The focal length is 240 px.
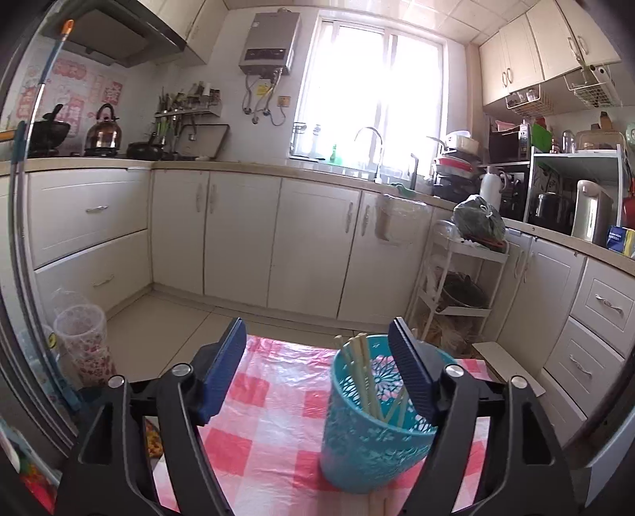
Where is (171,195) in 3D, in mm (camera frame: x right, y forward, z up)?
(-760, 1100, 331)

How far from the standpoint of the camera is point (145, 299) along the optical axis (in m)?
1.148

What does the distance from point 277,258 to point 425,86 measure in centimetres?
174.4

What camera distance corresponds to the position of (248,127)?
4.916ft

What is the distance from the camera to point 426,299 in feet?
3.444

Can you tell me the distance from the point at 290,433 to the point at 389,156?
5.702ft

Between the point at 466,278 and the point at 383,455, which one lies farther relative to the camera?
the point at 466,278

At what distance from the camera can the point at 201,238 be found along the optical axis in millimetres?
1164

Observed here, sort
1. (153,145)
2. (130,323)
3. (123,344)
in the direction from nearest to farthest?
(123,344) < (130,323) < (153,145)

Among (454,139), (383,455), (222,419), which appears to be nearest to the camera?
(383,455)

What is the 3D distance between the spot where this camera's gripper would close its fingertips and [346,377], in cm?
10.4

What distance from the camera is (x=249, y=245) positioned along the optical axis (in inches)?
45.93

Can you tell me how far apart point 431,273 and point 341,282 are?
44.6 centimetres

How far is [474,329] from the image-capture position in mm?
1035

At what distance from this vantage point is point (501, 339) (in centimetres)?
84.9

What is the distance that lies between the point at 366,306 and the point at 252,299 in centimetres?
59.6

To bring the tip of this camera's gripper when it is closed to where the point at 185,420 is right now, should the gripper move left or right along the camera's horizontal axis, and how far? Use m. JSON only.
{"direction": "left", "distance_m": 0.036}

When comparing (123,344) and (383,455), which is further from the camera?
(123,344)

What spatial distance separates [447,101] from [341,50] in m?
0.916

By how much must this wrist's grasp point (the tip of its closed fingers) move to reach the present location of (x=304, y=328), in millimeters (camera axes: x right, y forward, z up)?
(-58, 1126, -337)

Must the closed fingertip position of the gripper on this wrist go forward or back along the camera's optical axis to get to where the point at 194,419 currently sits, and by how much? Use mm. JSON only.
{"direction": "back", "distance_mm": 75}

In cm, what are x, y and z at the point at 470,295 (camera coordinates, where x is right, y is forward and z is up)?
(76.4, 101.9, -18.2)

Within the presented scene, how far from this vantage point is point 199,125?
4.708 feet

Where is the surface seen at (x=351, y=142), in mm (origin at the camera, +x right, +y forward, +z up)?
(250, 1579, 819)

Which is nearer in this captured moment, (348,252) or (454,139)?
(348,252)

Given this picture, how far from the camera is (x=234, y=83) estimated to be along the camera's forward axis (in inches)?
54.38

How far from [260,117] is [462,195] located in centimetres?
145.8
